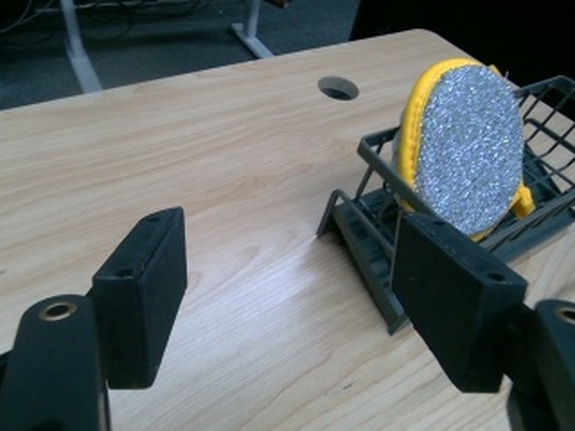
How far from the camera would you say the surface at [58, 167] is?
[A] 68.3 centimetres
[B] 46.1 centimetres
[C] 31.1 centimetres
[C] 31.1 centimetres
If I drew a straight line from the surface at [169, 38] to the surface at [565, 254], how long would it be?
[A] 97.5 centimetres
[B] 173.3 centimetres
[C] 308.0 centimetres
[B] 173.3 centimetres
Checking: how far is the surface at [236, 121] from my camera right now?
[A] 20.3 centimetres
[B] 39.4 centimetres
[B] 39.4 centimetres
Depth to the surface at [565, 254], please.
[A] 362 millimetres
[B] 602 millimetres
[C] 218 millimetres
[A] 362 millimetres
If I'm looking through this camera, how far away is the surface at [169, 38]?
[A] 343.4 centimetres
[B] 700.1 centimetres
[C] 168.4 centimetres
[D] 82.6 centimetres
[C] 168.4 centimetres
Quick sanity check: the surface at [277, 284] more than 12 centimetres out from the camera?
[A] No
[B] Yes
[B] Yes
